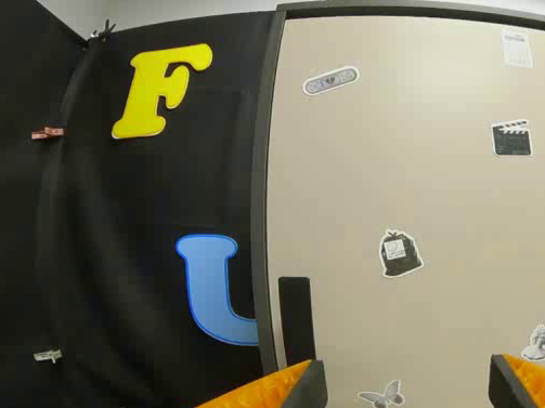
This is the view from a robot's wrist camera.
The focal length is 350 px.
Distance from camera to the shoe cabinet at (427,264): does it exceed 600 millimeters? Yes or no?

No

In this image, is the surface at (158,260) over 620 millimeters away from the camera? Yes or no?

Yes

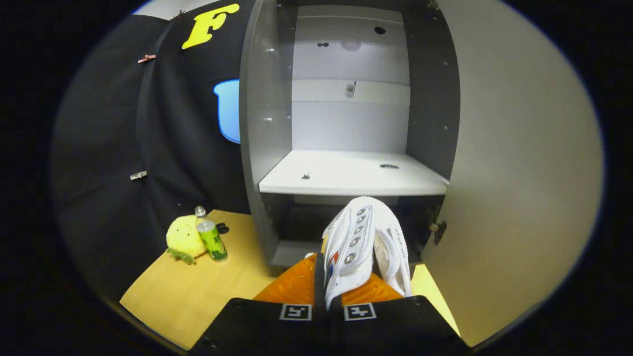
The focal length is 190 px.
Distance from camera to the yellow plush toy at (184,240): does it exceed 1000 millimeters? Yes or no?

No

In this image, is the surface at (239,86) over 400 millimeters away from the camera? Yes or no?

No

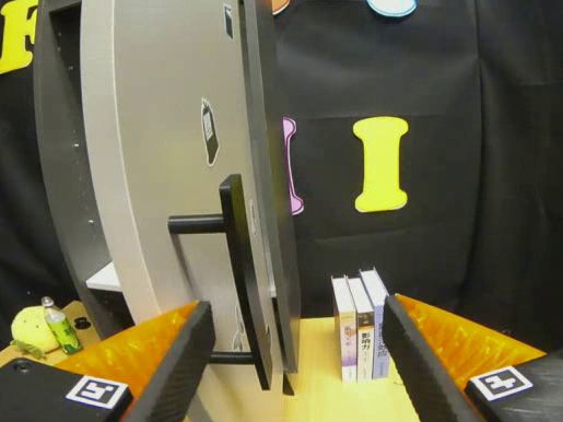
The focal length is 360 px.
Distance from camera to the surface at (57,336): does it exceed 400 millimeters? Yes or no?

Yes

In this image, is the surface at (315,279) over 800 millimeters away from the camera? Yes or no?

Yes

